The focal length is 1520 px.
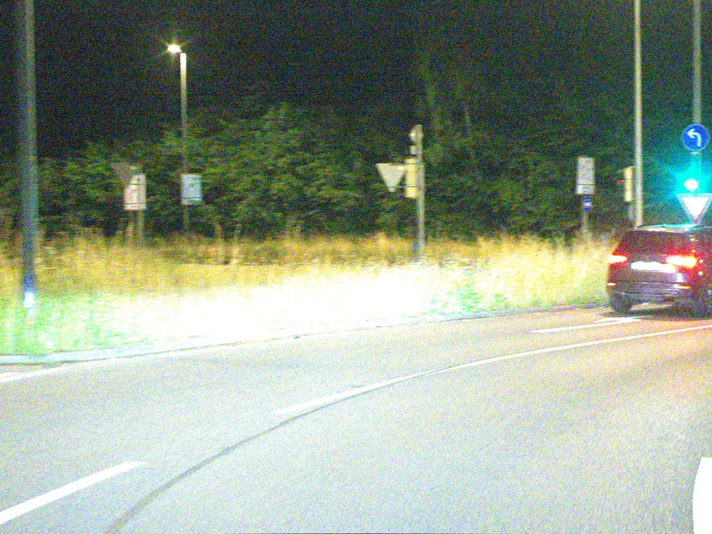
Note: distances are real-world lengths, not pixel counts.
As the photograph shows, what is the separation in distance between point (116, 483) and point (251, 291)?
1131 cm

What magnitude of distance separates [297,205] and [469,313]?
5119cm

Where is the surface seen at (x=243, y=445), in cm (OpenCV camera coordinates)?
(-79, 124, 1069)

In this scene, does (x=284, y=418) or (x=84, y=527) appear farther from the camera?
(x=284, y=418)

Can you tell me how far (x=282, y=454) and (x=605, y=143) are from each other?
58.0 m

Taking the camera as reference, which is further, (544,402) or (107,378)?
(107,378)

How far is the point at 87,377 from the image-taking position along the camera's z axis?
48.3 ft

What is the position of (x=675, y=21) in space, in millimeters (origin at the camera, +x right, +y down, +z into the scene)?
(14265, -10901, 68057)

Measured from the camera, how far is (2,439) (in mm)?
10544

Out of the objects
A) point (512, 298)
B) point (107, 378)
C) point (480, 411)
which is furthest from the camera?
point (512, 298)

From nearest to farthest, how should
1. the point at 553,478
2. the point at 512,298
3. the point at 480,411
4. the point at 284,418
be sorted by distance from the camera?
1. the point at 553,478
2. the point at 284,418
3. the point at 480,411
4. the point at 512,298

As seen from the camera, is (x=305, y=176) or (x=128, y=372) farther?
(x=305, y=176)

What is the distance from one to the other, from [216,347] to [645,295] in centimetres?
1053

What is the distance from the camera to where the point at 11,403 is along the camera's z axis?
1279cm

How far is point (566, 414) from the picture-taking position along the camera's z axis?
13.1 m

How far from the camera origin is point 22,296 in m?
17.2

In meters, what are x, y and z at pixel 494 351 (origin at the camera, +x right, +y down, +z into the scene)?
(1.70, 1.03, 18.82)

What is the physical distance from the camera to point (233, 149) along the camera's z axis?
78518mm

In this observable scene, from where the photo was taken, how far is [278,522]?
7981mm

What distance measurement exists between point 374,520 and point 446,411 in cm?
485

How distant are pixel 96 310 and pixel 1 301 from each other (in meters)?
1.04

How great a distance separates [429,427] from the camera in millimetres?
11882

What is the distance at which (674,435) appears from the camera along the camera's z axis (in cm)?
1191
